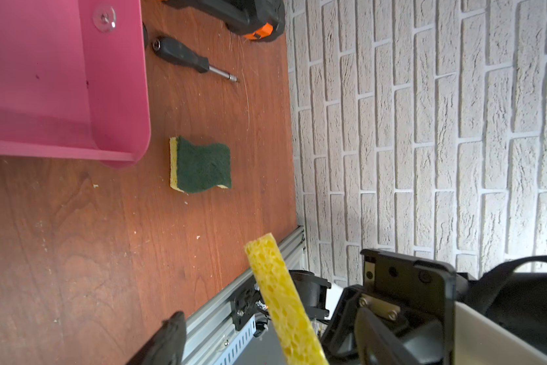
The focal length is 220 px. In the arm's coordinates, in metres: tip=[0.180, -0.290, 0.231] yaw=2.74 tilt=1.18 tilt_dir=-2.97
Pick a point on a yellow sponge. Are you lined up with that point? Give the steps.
Yellow sponge: pixel (307, 362)
Going straight down, the gripper lands at: (47, 260)
Offset right in the image ≈ 0.010 m
Offset up in the image ≈ -0.021 m
Image right, in the arm's axes = (cos(yaw), sin(yaw)) = (cos(2.74), sin(2.74)) = (-0.920, 0.391)
Image up, in the arm's axes = (-sin(yaw), cos(yaw)) = (-0.391, -0.920)
Move = offset right × image right + offset up × image up = 0.010 × (-0.920, 0.391) + (-0.021) × (-0.391, -0.920) = (-0.001, 0.023) m
Goal = tip + move = (0.180, -0.290) + (-0.001, 0.023) = (0.179, -0.267) m
Length of the move = √((-0.001)² + 0.023²) = 0.023 m
Lined up (within 0.02 m)? 0.023 ≥ 0.02, so no
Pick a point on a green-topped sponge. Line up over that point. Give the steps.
Green-topped sponge: pixel (200, 164)
Going straight down, the gripper lands at: (47, 260)
Offset right in the image ≈ 0.152 m
Offset up in the image ≈ 0.099 m
Image right, in the arm's axes = (cos(yaw), sin(yaw)) = (cos(2.74), sin(2.74)) = (-0.920, 0.391)
Image up, in the arm's axes = (-sin(yaw), cos(yaw)) = (-0.391, -0.920)
Move = offset right × image right + offset up × image up = 0.152 × (-0.920, 0.391) + 0.099 × (-0.391, -0.920) = (-0.179, -0.032) m
Goal = tip + move = (0.180, -0.290) + (-0.179, -0.032) = (0.001, -0.322) m
Length of the move = √((-0.179)² + (-0.032)²) = 0.182 m
Already lined up (within 0.02 m)? 0.182 ≥ 0.02, so no
